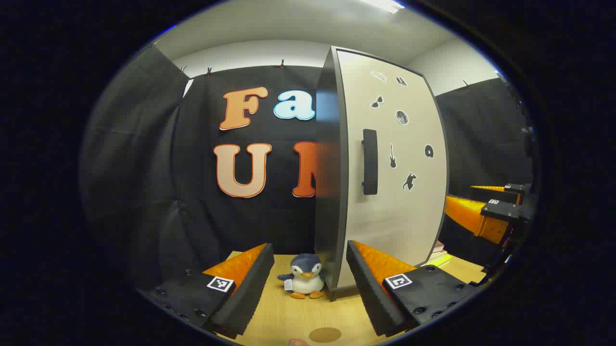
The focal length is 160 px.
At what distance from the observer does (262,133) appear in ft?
2.51

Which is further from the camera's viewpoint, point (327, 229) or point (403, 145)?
point (327, 229)

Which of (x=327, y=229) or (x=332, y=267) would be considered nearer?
(x=332, y=267)

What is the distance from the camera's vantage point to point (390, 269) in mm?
82

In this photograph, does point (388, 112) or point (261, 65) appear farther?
point (261, 65)

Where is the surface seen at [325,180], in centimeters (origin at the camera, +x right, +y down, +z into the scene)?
(5.8, 1.8, 47.0)

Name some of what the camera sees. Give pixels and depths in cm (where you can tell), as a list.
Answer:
- brown disc (324,334)
- plush penguin (305,277): 40.8 cm

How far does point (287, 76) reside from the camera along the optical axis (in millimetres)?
793

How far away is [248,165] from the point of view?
0.75m

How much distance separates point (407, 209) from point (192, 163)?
1.02 meters

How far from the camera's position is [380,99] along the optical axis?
324mm

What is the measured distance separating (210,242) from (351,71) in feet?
3.77

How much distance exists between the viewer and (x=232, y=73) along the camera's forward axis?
29.92 inches

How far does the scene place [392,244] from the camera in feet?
1.11

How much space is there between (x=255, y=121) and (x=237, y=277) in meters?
0.84

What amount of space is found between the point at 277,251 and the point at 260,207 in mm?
302

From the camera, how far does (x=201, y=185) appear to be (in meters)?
0.73

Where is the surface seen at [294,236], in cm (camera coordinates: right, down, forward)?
(-6.4, 37.3, 76.2)
